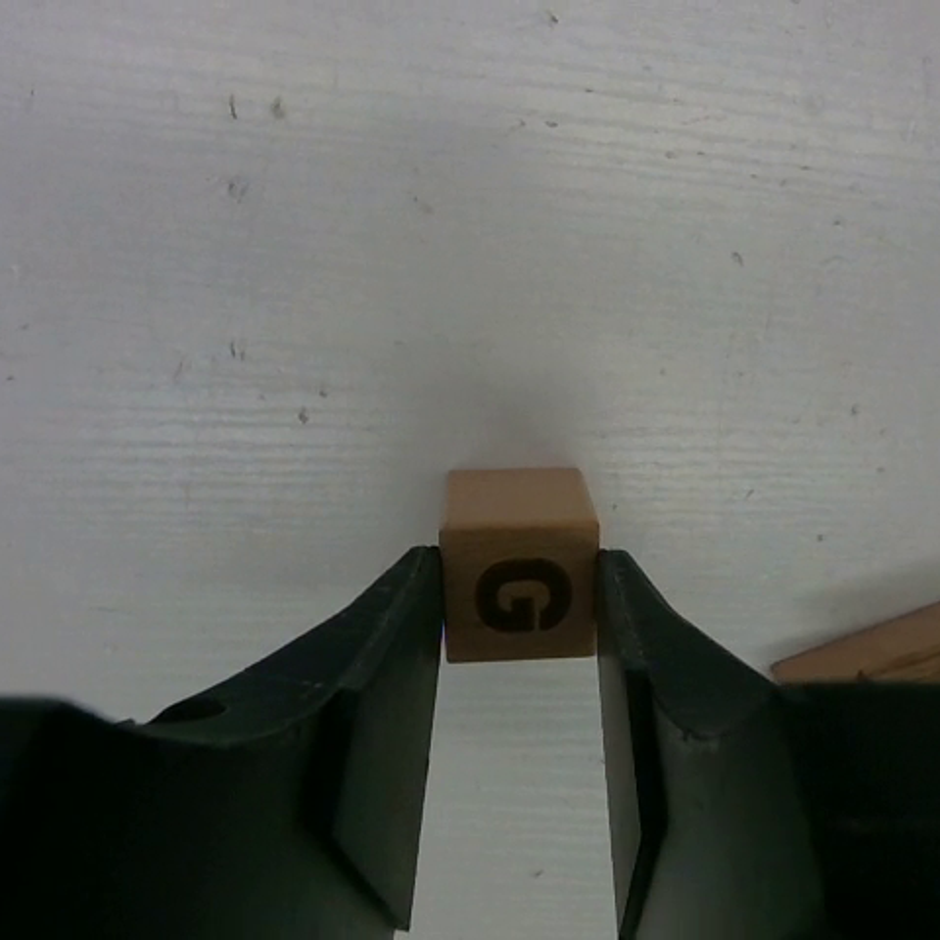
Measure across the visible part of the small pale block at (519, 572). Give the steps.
Actual size ≈ 3.9 cm
Opposite edges: (517, 471), (522, 659)
Apparent size = sqrt((522 - 517)^2 + (659 - 471)^2) = 188 px
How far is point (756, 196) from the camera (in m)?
0.152
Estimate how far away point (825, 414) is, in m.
0.170
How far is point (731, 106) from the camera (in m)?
0.146
